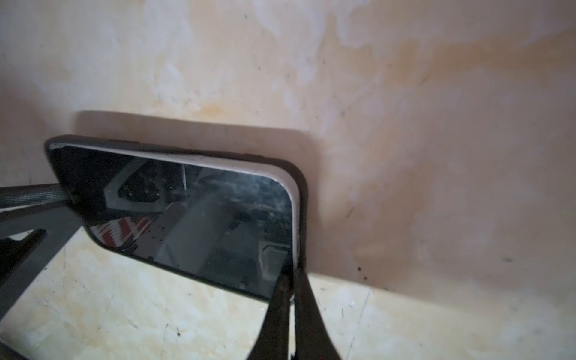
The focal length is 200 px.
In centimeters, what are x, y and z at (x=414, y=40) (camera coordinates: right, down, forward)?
(3.7, -3.8, 6.0)

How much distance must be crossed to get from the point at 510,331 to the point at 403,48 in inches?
4.26

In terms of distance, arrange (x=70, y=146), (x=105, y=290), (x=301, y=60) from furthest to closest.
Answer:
(x=105, y=290) → (x=70, y=146) → (x=301, y=60)

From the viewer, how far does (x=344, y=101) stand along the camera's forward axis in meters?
0.07

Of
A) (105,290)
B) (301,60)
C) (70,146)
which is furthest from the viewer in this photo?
(105,290)

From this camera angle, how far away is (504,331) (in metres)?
0.08

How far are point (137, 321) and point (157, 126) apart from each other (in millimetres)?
173

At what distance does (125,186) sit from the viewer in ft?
0.37

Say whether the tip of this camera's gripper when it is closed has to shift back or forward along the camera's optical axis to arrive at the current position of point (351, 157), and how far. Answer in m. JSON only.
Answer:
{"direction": "back", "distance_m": 0.018}

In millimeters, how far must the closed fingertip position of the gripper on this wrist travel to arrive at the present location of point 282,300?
20

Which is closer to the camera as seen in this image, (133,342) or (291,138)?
(291,138)

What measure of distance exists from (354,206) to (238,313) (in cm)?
10.2

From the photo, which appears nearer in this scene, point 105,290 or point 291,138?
point 291,138

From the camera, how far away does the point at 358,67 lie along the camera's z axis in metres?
0.07

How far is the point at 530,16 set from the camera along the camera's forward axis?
0.05 metres

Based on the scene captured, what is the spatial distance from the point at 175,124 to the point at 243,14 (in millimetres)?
54

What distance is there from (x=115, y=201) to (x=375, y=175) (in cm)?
14.4

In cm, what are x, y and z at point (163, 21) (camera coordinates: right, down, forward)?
(-5.2, -5.8, 8.1)

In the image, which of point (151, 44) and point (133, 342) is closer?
point (151, 44)

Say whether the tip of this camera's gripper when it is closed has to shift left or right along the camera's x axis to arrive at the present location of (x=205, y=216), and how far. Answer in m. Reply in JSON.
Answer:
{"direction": "left", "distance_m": 0.043}

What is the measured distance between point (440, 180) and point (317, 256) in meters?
0.06

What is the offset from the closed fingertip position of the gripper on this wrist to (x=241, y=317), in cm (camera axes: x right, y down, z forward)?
(-3.1, 3.4, 3.4)

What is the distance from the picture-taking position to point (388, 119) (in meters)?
0.07

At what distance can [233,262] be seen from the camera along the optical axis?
108 millimetres

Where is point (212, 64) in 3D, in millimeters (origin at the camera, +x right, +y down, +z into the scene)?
(-32, -42, 81)

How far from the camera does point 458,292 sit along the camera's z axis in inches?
3.16

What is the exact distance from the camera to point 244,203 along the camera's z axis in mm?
93
